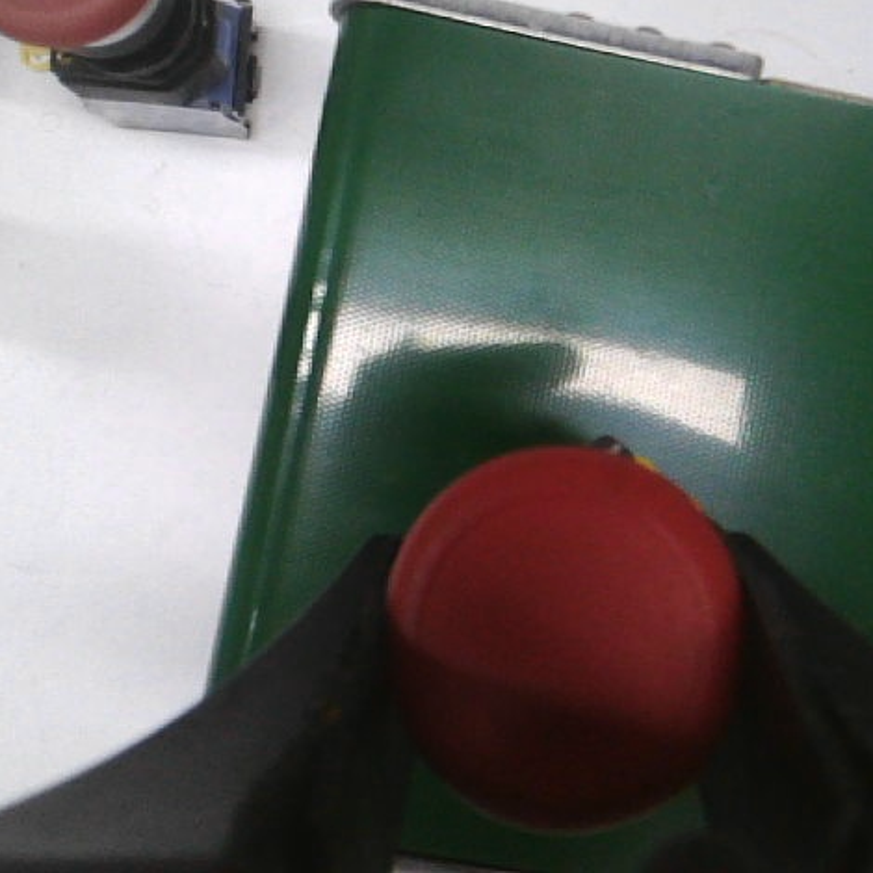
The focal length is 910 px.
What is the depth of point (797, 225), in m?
0.17
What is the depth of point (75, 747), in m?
0.23
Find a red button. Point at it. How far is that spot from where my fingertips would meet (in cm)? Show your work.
Where the fingertips would meet: pixel (548, 649), depth ≈ 11.6 cm
Red button: pixel (563, 589), depth ≈ 9.6 cm
Ahead = object depth - fingertip depth = 9.6 - 11.6 = -2.0 cm
Right of the fingertips ≈ 0.2 cm
Down from the fingertips ≈ -1.2 cm
Straight-line distance = √(ahead² + right² + down²) = √((-2.0)² + 0.2² + (-1.2)²) = 2.3 cm
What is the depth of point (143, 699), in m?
0.23
